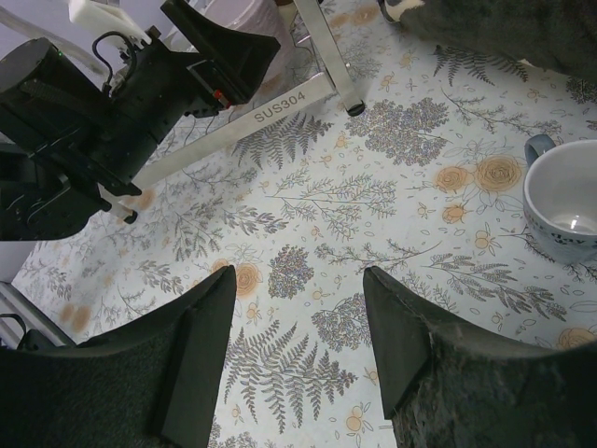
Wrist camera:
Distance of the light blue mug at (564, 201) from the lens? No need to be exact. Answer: 28 centimetres
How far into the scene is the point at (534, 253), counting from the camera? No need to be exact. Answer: 30 centimetres
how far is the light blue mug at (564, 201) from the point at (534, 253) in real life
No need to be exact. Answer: 5 centimetres
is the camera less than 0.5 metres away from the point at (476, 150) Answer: yes
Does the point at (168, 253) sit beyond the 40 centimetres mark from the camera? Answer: yes
